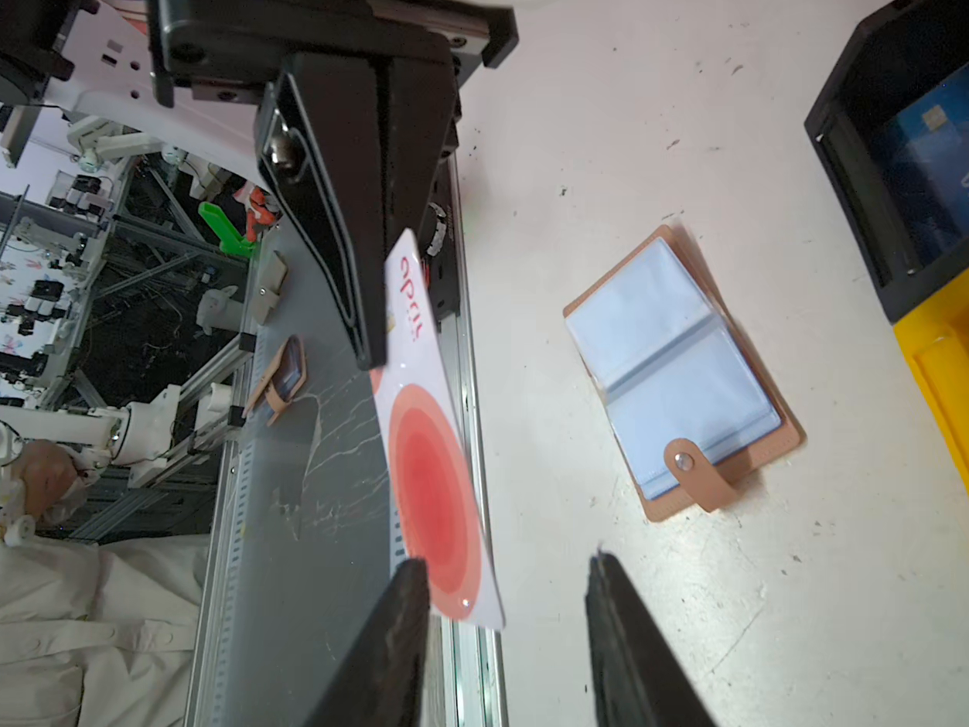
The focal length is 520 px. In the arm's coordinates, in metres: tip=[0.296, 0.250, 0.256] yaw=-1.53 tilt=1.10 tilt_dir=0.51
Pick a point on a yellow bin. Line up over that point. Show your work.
Yellow bin: pixel (958, 387)
Going straight down, the gripper lands at: (829, 562)
Gap right in the picture ~ 0.073 m
Gap up in the picture ~ 0.060 m
Picture right, in the arm's axes = (cos(yaw), sin(yaw)) = (cos(-1.53), sin(-1.53)) = (0.041, -0.999)
Picture up, in the arm's axes = (-sin(yaw), cos(yaw)) = (0.999, 0.041)
Move = gap right * picture right + gap up * picture up = 0.073 * (0.041, -0.999) + 0.060 * (0.999, 0.041) = (0.063, -0.070) m
New position = tip + move = (0.296, 0.250) + (0.063, -0.070) = (0.359, 0.180) m
Length of the move = sqrt(0.063**2 + (-0.070)**2) = 0.094 m
Lined up to begin with (within 0.02 m)? 0.094 >= 0.02, so no
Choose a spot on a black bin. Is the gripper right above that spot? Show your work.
Black bin: pixel (838, 105)
Going straight down, the gripper lands at: (829, 562)
Gap right in the picture ~ 0.066 m
Gap up in the picture ~ 0.203 m
Picture right, in the arm's axes = (cos(yaw), sin(yaw)) = (cos(-1.53), sin(-1.53)) = (0.041, -0.999)
Picture up, in the arm's axes = (-sin(yaw), cos(yaw)) = (0.999, 0.041)
Move = gap right * picture right + gap up * picture up = 0.066 * (0.041, -0.999) + 0.203 * (0.999, 0.041) = (0.206, -0.058) m
New position = tip + move = (0.296, 0.250) + (0.206, -0.058) = (0.502, 0.192) m
Length of the move = sqrt(0.206**2 + (-0.058)**2) = 0.214 m
Lined up (within 0.02 m)? 0.214 >= 0.02, so no
